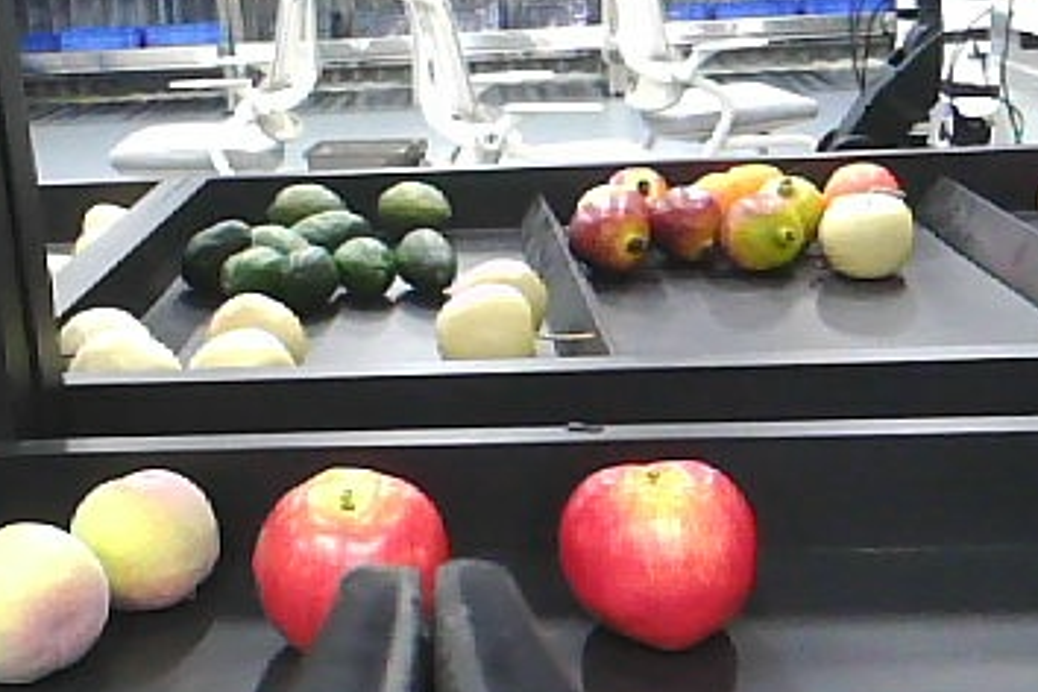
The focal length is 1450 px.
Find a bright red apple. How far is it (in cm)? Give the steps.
Position in the image: (684, 221)
Edge pixels: (684, 186), (684, 259)
Apparent size = 259 - 186 = 73 px
True size ≈ 7.4 cm
Depth = focal length × true size / apparent size = 1450 × 7.4 / 73 = 147.0 cm
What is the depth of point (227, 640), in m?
0.761
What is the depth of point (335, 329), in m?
1.275
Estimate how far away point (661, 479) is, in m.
0.732
